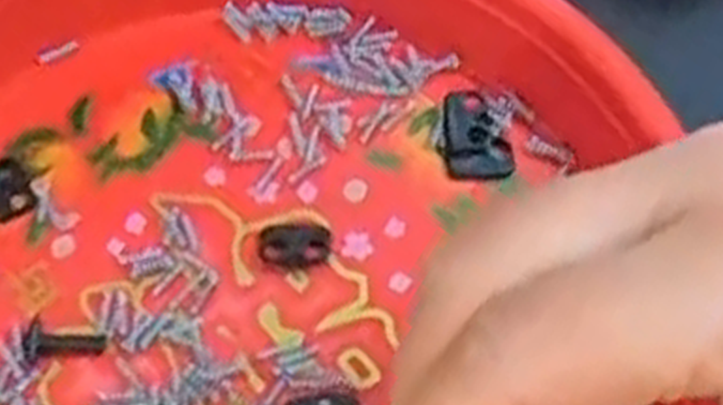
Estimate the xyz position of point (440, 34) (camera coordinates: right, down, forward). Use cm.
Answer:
(2.1, -4.5, 34.1)

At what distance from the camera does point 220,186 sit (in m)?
0.328

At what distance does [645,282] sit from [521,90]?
6.34 inches

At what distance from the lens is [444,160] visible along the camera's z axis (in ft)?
1.076

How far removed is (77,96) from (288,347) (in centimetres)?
9.3

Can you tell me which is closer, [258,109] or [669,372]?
[669,372]

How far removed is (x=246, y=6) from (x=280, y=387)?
0.111 meters

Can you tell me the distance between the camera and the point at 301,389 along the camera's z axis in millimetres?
302

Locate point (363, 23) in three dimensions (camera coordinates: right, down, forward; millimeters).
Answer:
(1, -49, 347)

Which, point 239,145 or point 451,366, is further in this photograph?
point 239,145

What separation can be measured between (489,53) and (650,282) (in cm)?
16.5

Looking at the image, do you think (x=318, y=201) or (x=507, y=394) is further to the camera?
(x=318, y=201)

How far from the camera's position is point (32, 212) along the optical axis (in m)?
0.327

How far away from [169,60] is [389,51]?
0.059 m

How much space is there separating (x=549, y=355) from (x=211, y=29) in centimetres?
19.6

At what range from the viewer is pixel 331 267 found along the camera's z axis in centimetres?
31.6

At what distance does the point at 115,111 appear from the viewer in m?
0.341

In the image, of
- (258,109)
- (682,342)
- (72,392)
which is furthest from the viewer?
(258,109)

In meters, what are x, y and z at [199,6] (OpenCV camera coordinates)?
(-0.044, -0.054, 0.355)

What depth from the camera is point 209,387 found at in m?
0.303

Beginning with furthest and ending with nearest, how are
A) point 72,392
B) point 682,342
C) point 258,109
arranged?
1. point 258,109
2. point 72,392
3. point 682,342

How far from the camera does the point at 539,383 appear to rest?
0.183 meters

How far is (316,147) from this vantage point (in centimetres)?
33.1
